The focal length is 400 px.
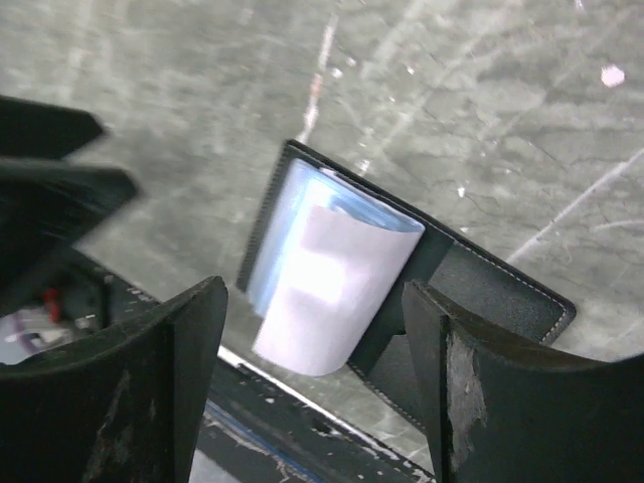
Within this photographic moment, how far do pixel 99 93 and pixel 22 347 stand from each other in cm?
31.2

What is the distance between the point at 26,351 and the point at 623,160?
0.528 meters

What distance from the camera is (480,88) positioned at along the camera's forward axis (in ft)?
0.540

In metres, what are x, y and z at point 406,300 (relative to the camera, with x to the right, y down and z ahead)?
(0.027, 0.022, 0.139)

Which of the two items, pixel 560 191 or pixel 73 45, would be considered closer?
pixel 560 191

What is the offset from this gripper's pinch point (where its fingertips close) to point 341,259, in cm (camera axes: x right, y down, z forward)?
(0.9, -0.7, 4.3)

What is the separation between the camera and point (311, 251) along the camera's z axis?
196 millimetres

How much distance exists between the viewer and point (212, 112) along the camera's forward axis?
0.750 feet

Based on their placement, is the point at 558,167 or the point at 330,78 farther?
the point at 330,78

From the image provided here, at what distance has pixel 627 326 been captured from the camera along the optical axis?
0.544 ft

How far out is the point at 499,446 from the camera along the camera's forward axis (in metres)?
0.068

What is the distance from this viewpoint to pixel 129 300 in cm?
31.8

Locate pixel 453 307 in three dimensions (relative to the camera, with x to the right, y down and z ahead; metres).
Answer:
(0.034, 0.019, 0.110)

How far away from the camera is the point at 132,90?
0.251m

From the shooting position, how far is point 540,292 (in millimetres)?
175

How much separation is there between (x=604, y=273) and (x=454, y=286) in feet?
0.203

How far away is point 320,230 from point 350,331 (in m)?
0.059

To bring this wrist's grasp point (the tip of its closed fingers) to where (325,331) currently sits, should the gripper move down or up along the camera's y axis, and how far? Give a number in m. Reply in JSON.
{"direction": "down", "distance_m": 0.032}

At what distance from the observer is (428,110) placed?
17.6 centimetres

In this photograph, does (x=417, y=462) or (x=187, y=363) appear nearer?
(x=187, y=363)

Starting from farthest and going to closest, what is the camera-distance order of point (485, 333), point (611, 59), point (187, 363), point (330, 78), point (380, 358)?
point (380, 358) → point (330, 78) → point (611, 59) → point (187, 363) → point (485, 333)

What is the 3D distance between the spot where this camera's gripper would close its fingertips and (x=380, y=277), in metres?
0.055

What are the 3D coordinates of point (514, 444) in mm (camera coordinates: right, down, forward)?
(30, 34, 64)

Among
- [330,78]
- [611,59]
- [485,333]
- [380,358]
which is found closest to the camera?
[485,333]

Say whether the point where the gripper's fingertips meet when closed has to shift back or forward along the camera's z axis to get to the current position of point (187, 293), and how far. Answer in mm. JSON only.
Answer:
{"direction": "back", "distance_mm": 21}
